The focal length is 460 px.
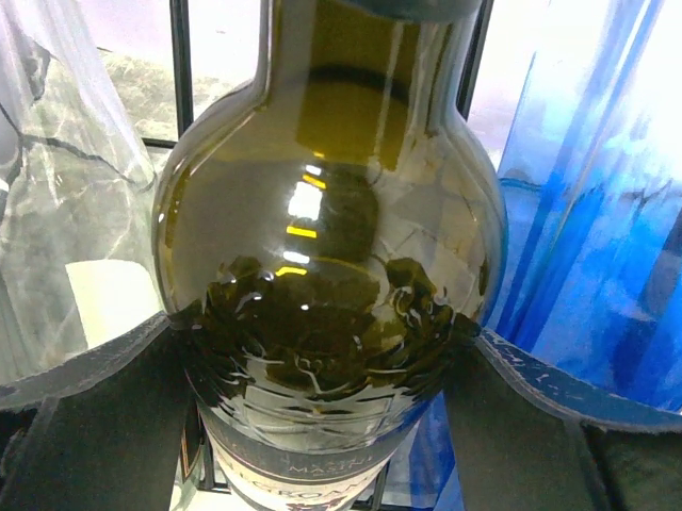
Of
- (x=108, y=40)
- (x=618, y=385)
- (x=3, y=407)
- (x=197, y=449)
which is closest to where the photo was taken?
(x=3, y=407)

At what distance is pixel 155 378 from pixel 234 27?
0.797ft

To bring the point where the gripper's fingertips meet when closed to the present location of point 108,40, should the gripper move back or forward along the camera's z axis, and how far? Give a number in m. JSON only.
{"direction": "forward", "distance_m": 0.158}

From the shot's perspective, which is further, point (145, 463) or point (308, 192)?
point (145, 463)

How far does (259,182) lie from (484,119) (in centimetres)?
24.6

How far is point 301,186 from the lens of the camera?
0.076m

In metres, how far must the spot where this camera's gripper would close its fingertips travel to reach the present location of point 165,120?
0.219

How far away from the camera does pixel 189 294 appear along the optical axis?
3.53 inches

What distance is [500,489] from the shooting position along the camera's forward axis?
89mm

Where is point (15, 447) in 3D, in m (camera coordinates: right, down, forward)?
(-0.042, 0.025, 0.059)

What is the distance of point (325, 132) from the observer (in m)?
0.074

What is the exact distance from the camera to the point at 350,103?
0.236ft

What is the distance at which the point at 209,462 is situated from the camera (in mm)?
249

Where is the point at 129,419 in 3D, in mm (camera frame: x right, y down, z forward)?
(-42, 32, 90)

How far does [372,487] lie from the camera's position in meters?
0.247

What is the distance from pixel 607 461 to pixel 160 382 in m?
0.089

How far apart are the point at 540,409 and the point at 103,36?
345 millimetres

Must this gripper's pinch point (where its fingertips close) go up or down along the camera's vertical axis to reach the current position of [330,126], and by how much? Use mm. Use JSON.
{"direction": "up", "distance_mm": 39}

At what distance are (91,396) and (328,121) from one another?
6.0 cm

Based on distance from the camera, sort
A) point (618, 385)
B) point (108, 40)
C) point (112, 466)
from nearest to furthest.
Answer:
point (112, 466) → point (618, 385) → point (108, 40)

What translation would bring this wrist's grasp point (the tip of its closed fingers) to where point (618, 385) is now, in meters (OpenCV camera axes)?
(0.099, 0.026, 0.004)

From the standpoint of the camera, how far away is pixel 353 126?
73 mm

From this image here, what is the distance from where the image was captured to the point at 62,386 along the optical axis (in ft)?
0.256

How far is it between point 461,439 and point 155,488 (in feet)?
0.242

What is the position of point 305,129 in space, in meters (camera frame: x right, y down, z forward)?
(-0.006, -0.020, 0.074)

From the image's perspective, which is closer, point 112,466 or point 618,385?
point 112,466
